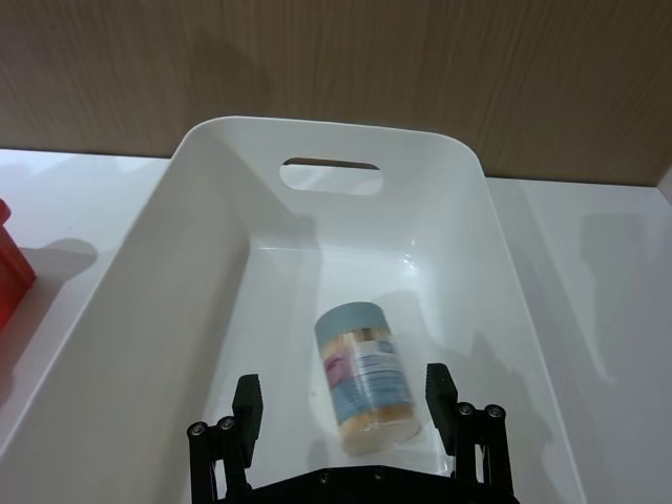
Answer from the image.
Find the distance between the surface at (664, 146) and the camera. 437 mm
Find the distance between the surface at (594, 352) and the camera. 319 mm
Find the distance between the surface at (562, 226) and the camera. 420 mm
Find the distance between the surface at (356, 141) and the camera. 303 mm
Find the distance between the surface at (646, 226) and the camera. 425 mm
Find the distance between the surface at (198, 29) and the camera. 362 mm
